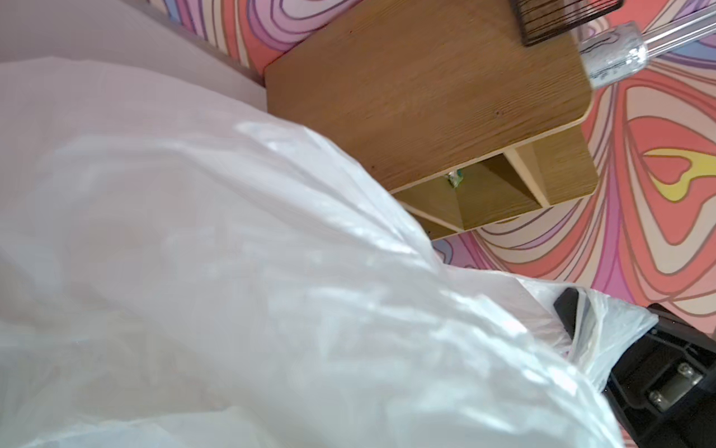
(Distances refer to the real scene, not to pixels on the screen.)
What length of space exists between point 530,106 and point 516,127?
0.023m

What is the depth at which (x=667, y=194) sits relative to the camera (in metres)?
0.633

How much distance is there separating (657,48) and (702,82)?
9.2 cm

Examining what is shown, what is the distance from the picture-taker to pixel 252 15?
0.511m

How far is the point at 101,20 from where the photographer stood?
1.270ft

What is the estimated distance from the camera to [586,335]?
0.692ft

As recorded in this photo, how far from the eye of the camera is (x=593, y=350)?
0.685ft

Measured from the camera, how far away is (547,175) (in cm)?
63.7

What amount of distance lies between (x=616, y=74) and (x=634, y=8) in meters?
0.302

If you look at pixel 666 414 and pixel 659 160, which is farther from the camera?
pixel 659 160

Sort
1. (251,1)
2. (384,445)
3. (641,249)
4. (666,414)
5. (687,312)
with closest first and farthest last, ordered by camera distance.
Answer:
1. (384,445)
2. (666,414)
3. (251,1)
4. (687,312)
5. (641,249)

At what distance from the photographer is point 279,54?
586mm

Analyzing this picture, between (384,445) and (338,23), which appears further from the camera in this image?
(338,23)

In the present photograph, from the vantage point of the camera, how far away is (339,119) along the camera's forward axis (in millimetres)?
499

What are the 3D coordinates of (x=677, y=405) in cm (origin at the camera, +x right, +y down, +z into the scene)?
(17.3, 9.1, 20.7)

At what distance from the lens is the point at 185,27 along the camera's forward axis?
0.505m

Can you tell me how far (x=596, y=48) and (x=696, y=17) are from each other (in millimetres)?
402

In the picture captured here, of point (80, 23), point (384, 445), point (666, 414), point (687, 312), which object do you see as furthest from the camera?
point (687, 312)

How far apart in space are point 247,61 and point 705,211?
77.1cm

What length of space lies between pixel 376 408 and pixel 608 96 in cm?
82.7

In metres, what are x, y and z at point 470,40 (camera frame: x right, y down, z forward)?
(0.127, -0.195, 0.411)

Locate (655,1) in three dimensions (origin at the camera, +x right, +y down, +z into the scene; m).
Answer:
(0.495, -0.347, 0.599)

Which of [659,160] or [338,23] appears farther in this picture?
[659,160]
